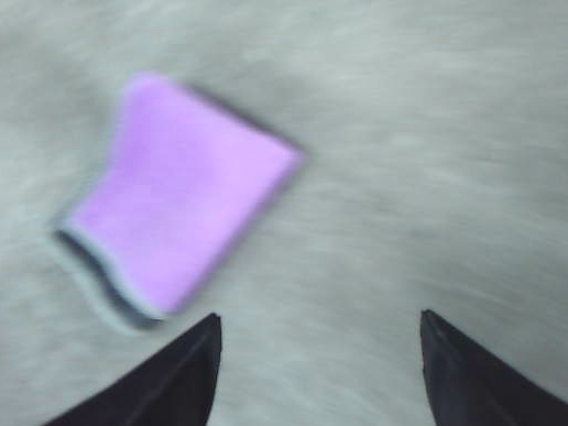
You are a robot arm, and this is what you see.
point (355, 410) z distance from camera = 23.4 cm
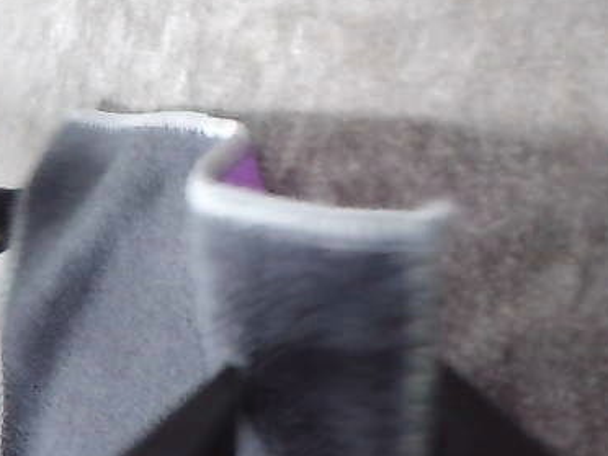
point (352, 415) z distance from camera = 12.4 cm
